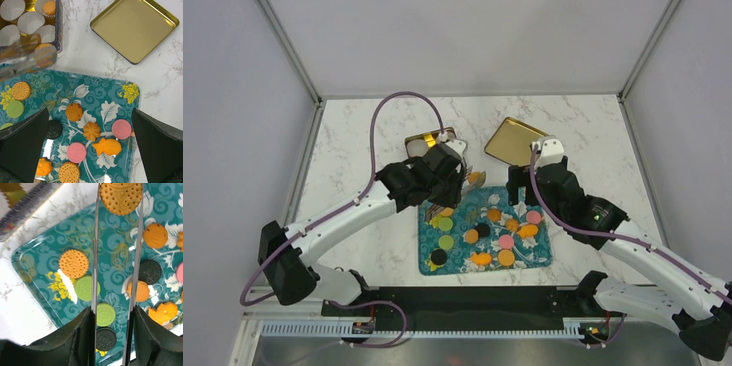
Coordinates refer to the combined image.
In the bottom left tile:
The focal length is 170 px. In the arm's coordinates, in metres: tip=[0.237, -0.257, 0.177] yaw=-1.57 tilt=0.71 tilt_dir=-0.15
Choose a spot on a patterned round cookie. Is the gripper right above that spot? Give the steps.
Patterned round cookie: at (120, 196)
Spot straight below the gripper: (102, 283)
Error right in the picture: about 0.016 m
Error up in the picture: about 0.110 m
Picture right, in the arm's axes = (cos(yaw), sin(yaw)) = (cos(-1.57), sin(-1.57)) = (0.001, -1.000)
Picture up, in the arm's axes = (-sin(yaw), cos(yaw)) = (1.000, 0.001)
Move = error right * picture right + error up * picture up = 0.016 * (0.001, -1.000) + 0.110 * (1.000, 0.001) = (0.110, -0.016) m
Target = tip + move = (0.237, -0.257) + (0.110, -0.016) = (0.347, -0.273) m
Length of the move = sqrt(0.110^2 + (-0.016)^2) = 0.111 m
Lined up (within 0.02 m)? 0.111 >= 0.02, so no
